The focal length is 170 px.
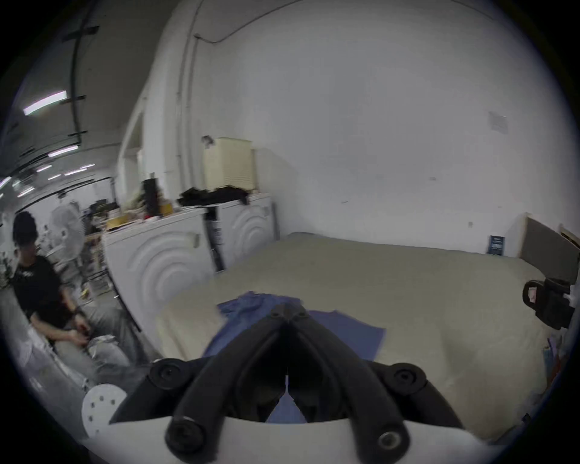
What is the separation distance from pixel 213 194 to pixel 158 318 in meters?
0.829

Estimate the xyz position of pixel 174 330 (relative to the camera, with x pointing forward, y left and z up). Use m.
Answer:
(0.444, 0.401, -0.338)

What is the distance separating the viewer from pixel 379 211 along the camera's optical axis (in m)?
1.101

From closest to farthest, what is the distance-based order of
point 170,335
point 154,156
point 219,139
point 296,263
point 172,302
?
point 170,335, point 172,302, point 296,263, point 219,139, point 154,156

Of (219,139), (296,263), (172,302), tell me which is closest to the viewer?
(172,302)

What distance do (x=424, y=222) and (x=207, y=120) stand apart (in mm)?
2314

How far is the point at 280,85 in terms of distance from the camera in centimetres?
114.5

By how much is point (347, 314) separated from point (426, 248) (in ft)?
2.707

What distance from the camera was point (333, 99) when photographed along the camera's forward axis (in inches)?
39.56

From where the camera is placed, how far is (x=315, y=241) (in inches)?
47.19

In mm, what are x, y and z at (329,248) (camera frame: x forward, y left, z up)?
(1072, -250, -98)

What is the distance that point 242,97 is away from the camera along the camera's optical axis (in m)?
1.353

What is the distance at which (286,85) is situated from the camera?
112.1 centimetres

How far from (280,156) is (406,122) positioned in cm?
102.8

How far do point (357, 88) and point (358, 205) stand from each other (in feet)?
2.955

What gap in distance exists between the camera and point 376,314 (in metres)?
0.482

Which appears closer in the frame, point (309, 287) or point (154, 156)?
point (309, 287)

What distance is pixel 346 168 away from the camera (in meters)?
1.136

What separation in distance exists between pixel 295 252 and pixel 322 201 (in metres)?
0.501

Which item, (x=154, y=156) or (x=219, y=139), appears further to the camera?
(x=154, y=156)

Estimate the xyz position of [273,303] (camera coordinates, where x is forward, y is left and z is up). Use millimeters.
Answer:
(597, 63, -260)

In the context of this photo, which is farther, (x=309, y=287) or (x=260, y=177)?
(x=260, y=177)

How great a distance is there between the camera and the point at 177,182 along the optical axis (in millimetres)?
1406
